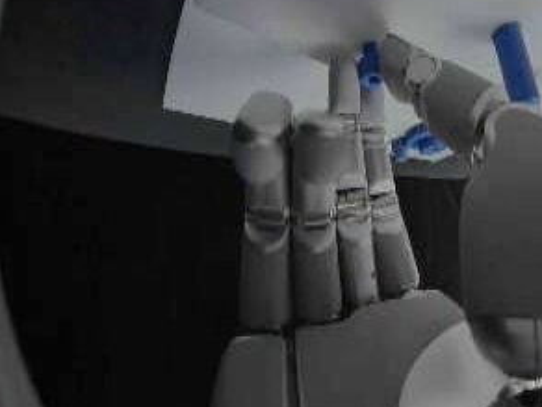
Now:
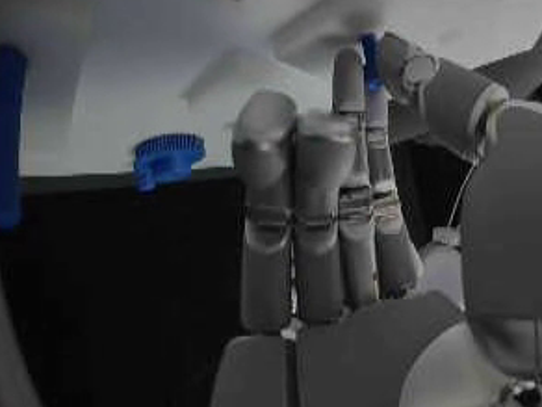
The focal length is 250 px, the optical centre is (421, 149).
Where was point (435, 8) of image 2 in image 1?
out of view
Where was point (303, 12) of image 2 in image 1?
out of view
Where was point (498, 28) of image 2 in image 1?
out of view
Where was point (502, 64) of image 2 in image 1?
out of view
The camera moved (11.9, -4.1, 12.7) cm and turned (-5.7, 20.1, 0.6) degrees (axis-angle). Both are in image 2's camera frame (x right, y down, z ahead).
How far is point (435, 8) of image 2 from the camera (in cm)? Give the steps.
In image 1: out of view, so can't triangulate
Estimated depth ~ 11.4 cm
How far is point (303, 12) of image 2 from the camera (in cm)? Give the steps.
In image 1: out of view, so can't triangulate
Estimated depth ~ 9.2 cm
